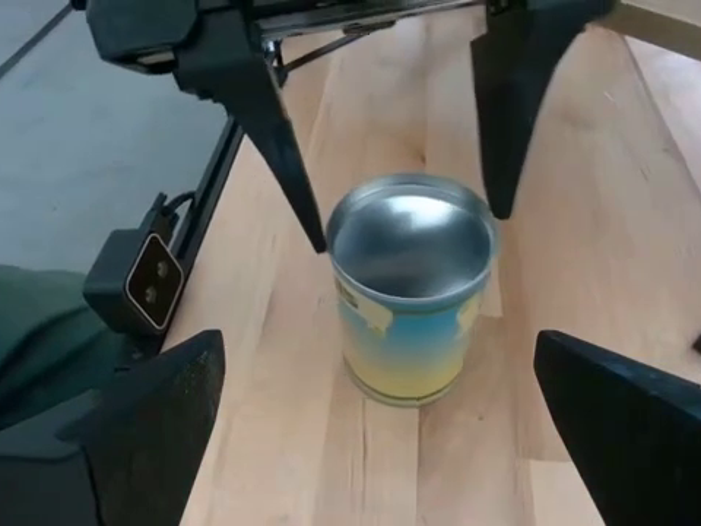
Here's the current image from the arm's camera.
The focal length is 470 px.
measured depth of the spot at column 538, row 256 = 29.9cm
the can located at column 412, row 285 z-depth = 17.3cm
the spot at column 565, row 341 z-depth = 9.9cm
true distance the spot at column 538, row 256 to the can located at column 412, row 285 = 15.8cm
